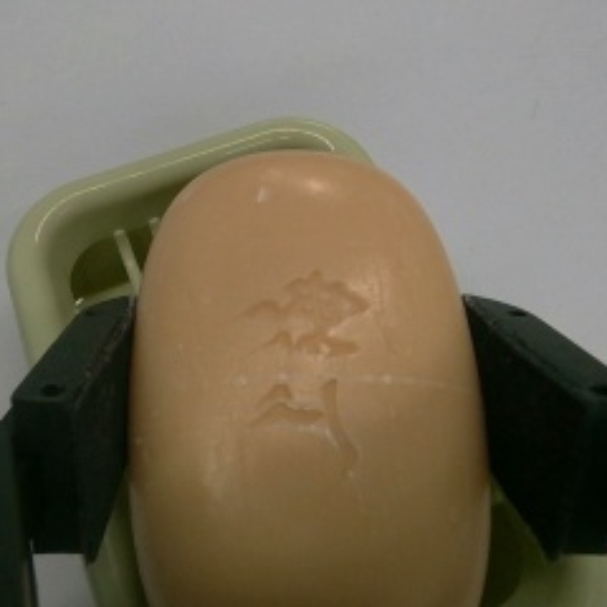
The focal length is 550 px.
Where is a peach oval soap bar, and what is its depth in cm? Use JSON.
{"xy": [309, 489], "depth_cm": 6.6}
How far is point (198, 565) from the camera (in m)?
0.067
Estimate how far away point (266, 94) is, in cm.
17.9
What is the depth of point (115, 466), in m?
0.079
